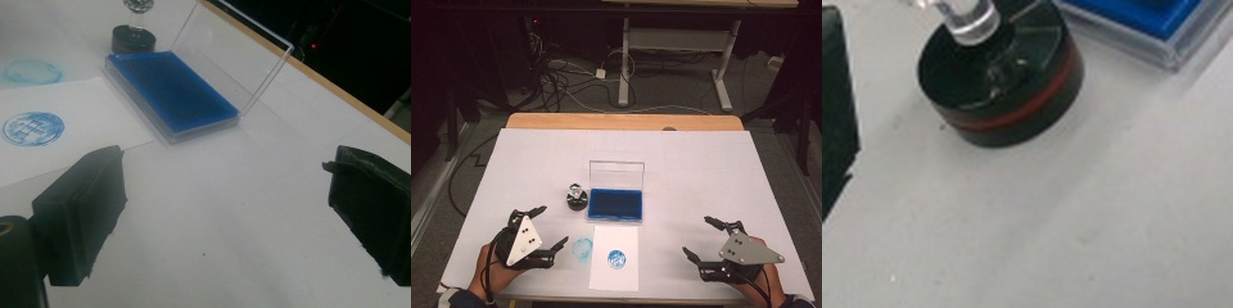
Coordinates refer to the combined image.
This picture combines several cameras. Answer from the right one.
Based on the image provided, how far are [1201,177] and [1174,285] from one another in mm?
32

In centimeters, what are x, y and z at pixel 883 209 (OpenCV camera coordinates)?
(-4.8, 1.8, 22.6)

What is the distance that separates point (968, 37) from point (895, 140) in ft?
0.19

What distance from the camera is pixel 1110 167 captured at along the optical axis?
0.648 feet

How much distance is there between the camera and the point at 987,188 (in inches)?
8.38

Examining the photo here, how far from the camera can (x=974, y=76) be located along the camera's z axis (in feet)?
0.68

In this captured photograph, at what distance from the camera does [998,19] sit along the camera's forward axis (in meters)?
0.21

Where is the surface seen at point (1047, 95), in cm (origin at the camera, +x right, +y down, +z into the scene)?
(0.6, -1.9, 20.7)

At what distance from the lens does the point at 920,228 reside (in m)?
0.21

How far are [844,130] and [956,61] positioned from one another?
11.6cm

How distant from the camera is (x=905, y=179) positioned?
22.9 centimetres

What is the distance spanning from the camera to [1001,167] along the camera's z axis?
21.5 cm

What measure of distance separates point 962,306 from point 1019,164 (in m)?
0.05

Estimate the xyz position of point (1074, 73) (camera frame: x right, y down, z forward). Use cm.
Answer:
(1.6, -2.7, 21.4)

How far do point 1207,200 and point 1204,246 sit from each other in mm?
13

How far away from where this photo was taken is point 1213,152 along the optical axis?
185 millimetres

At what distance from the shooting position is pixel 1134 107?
20.6 cm

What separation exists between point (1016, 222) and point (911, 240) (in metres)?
0.04
